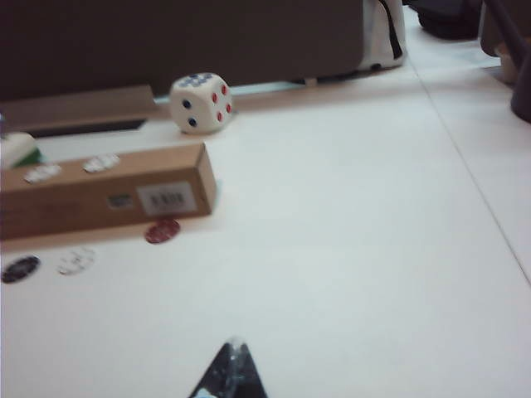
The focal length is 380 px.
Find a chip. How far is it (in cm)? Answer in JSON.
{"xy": [162, 231], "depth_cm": 42.5}
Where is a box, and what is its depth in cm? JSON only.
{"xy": [100, 200], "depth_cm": 42.9}
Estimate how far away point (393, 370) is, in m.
0.254
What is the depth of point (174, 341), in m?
0.300
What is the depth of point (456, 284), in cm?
30.4
